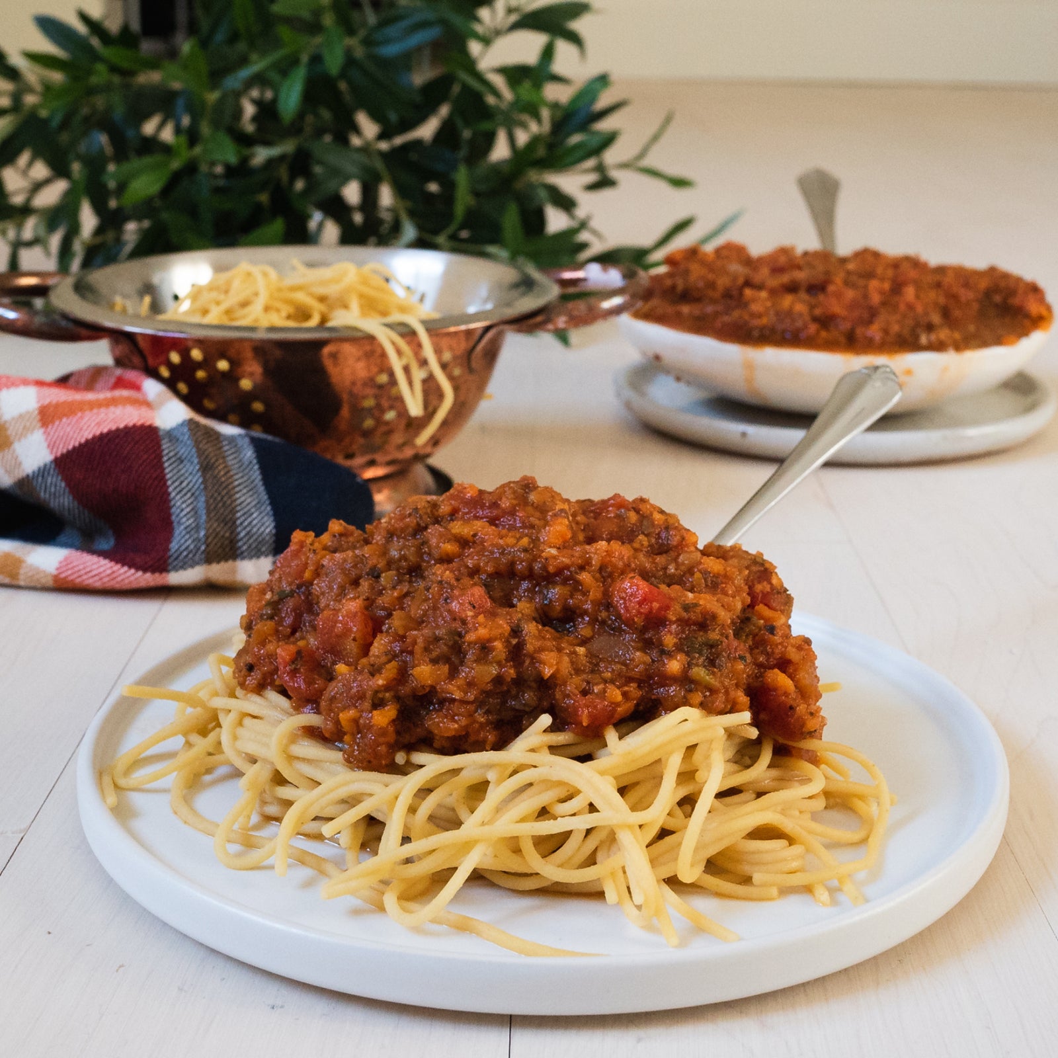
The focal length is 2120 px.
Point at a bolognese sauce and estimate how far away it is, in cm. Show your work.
Position in the image: (523, 625)
Opposite edges: (243, 621), (811, 647)
Apparent size = sqrt((811 - 243)^2 + (647 - 621)^2) = 569 px
Physical size: about 14.0 cm
Depth = focal length * physical size / apparent size = 2120 * 14.0 / 569 = 52.2 cm
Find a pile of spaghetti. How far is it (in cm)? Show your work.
Position in the image: (524, 813)
Opposite edges: (100, 781), (883, 834)
Apparent size = sqrt((883 - 100)^2 + (834 - 781)^2) = 785 px
Physical size: about 18.6 cm
Depth = focal length * physical size / apparent size = 2120 * 18.6 / 785 = 50.2 cm
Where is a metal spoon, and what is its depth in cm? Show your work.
Position in the image: (821, 438)
Opposite edges: (719, 542), (891, 368)
Apparent size = sqrt((891 - 719)^2 + (542 - 368)^2) = 245 px
Physical size: about 7.7 cm
Depth = focal length * physical size / apparent size = 2120 * 7.7 / 245 = 66.6 cm
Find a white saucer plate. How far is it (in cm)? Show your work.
Position in the image: (629, 960)
Opposite edges: (141, 902), (998, 839)
Apparent size = sqrt((998 - 141)^2 + (902 - 839)^2) = 859 px
Physical size: about 19.3 cm
Depth = focal length * physical size / apparent size = 2120 * 19.3 / 859 = 47.6 cm
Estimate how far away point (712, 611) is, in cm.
51.3
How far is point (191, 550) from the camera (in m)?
0.704
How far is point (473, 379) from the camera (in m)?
0.763
